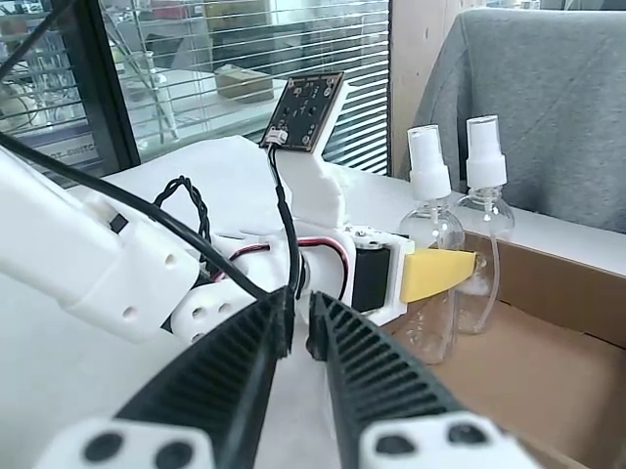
(1) Work out whether pixel column 509, row 401 or pixel column 393, row 390 is the more distant one.
a: pixel column 393, row 390
b: pixel column 509, row 401
Solution: b
(2) So how far away from us is pixel column 540, row 174 in this picture?
a: 536 millimeters
b: 114 millimeters
c: 247 millimeters
Solution: a
(3) Pixel column 56, row 344: less than 790 millimeters from camera?
a: No
b: Yes
Solution: b
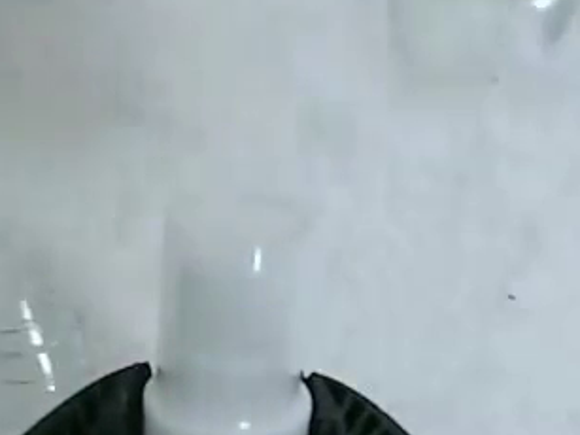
(4) So how far away from us is pixel column 492, row 237 in this picture?
a: 185 millimeters
b: 529 millimeters
c: 312 millimeters
d: 895 millimeters
Solution: a
(5) Pixel column 528, row 297: less than 89 millimeters from camera?
a: Yes
b: No
Solution: b
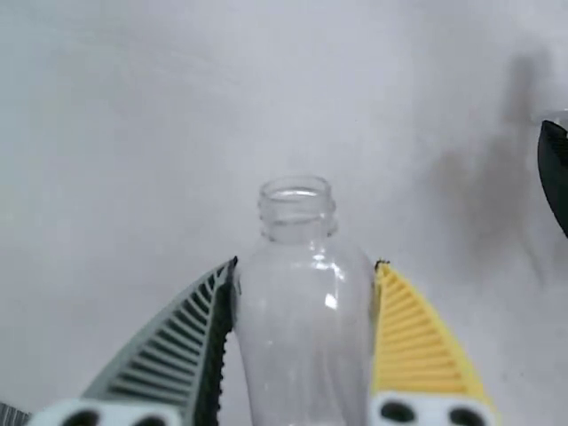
(6) So how far away from us is pixel column 69, row 347 in this picture?
a: 181 millimeters
b: 303 millimeters
Solution: b
(7) Pixel column 284, row 146: less than 600 millimeters from camera?
a: Yes
b: No
Solution: a
